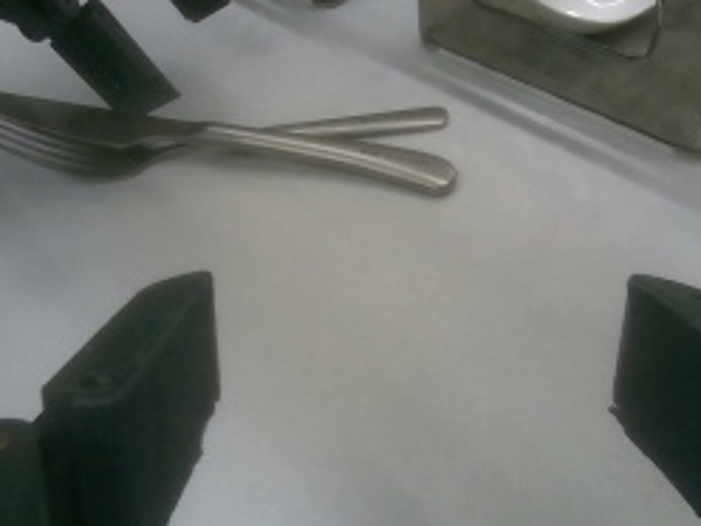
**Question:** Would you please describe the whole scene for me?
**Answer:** The photo looks down at a pale, smooth surface with metal cutlery lying crossed at the upper left. Dark gripper fingers show at the lower left and right edges, and another dark jointed object reaches in at the top left. At the upper right is part of a greyish tray or box with something shiny and white in it.

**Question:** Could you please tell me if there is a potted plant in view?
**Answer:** No, there isn't.

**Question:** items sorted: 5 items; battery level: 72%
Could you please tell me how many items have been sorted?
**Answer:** 5 items.

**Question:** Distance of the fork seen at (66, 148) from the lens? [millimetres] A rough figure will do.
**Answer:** 283 millimetres from the camera.

